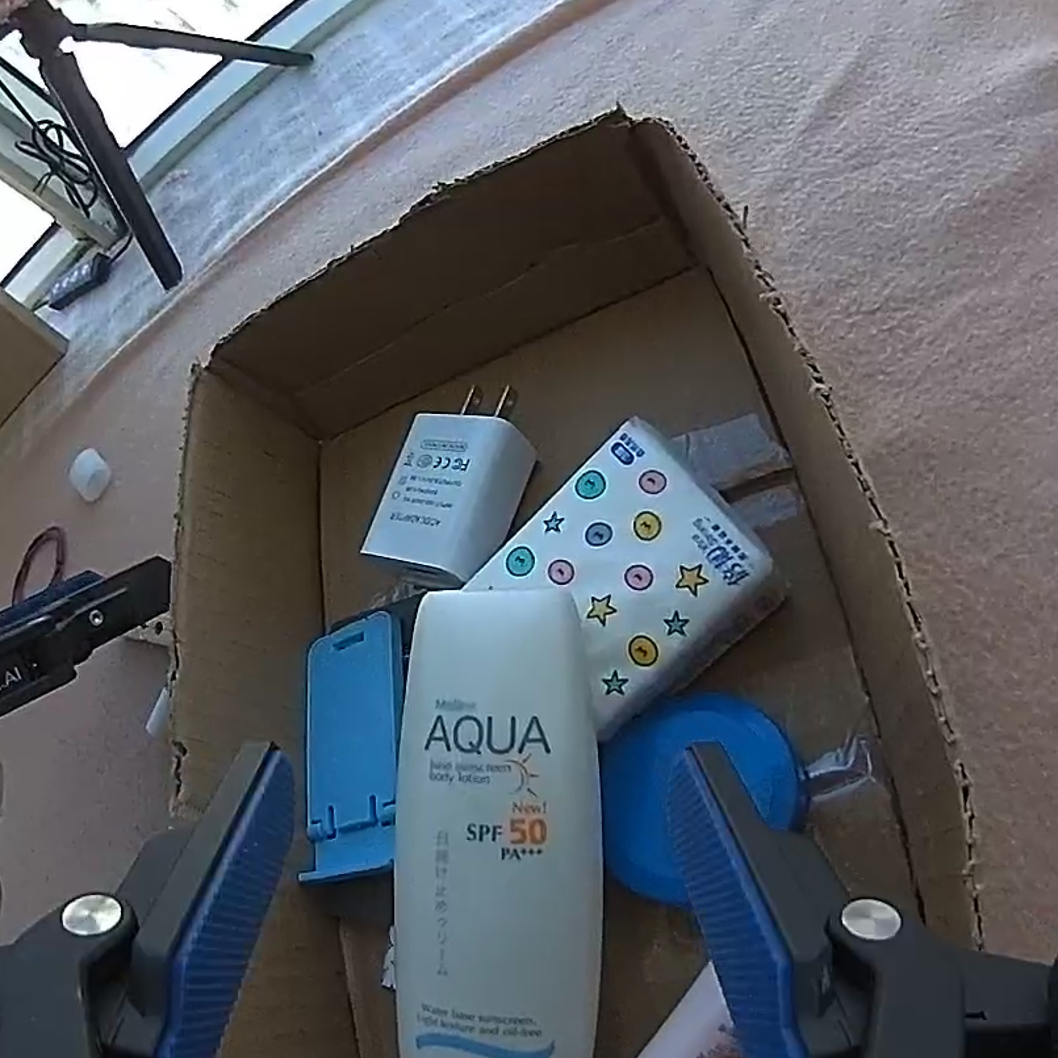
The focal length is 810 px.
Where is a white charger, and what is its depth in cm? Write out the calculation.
Location: (448, 506)
Opposite edges: (419, 578), (486, 413)
Span in pixels = √((486 - 419)² + (578 - 413)²) = 178 px
Real span ≈ 5.0 cm
Distance = focal length · real span / span in pixels = 810 · 5.0 / 178 = 22.8 cm
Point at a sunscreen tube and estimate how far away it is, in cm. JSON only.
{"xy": [500, 886], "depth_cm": 15.9}
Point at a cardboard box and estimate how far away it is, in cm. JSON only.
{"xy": [588, 275], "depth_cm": 24.2}
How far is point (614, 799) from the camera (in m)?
0.178
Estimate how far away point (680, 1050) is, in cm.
14.3
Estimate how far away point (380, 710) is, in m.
0.224
